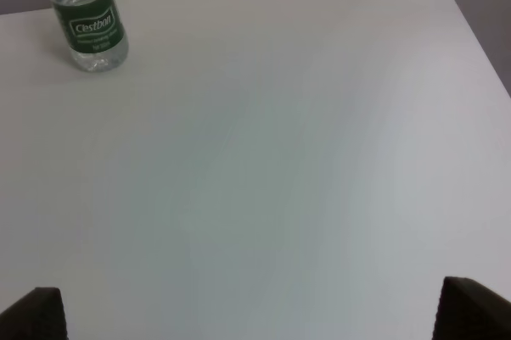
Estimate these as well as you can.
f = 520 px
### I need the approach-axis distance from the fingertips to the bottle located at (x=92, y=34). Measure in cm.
37.6 centimetres

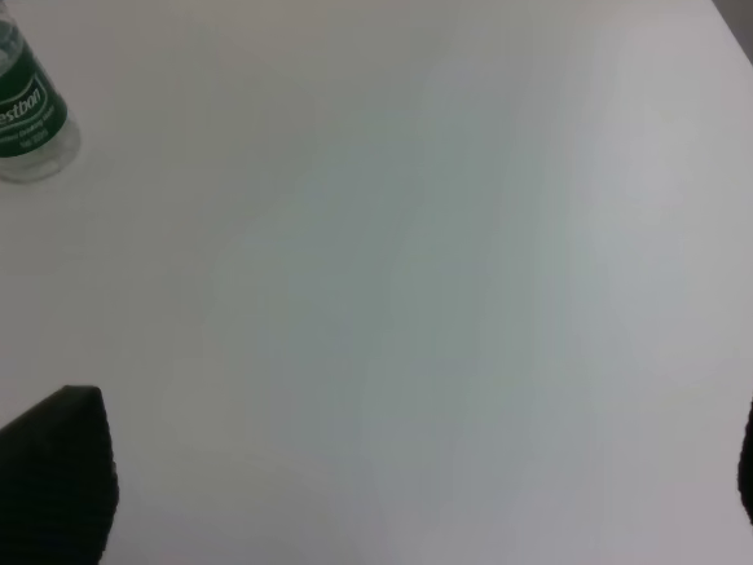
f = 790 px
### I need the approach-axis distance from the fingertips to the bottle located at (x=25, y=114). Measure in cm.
28.1 centimetres

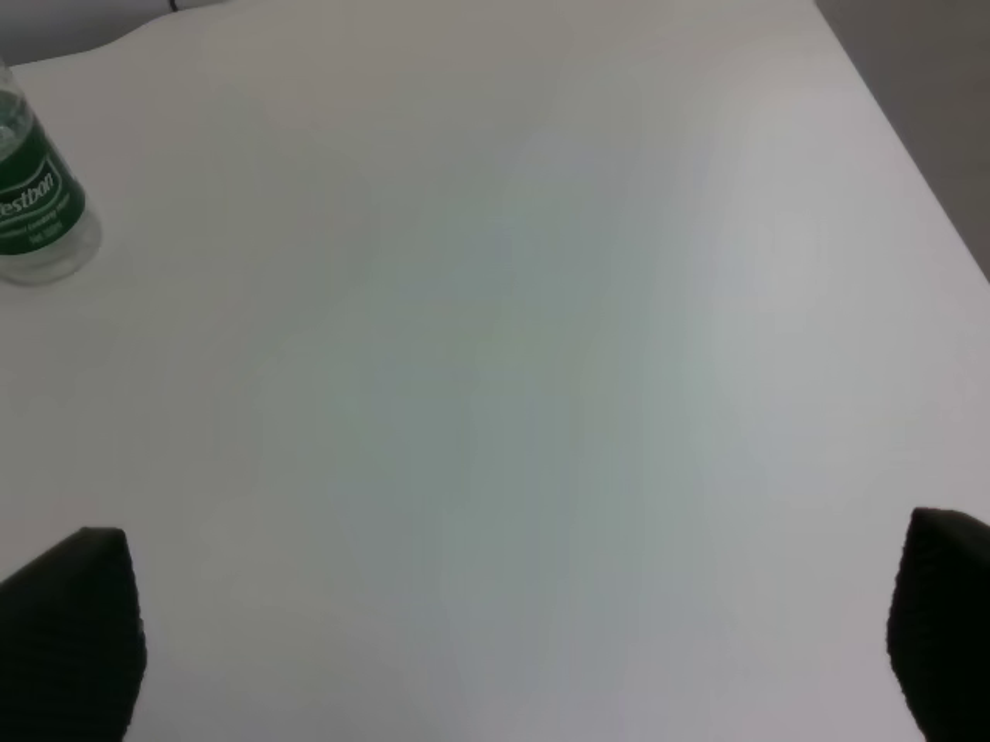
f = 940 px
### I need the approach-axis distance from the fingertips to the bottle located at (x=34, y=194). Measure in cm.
28.1 centimetres

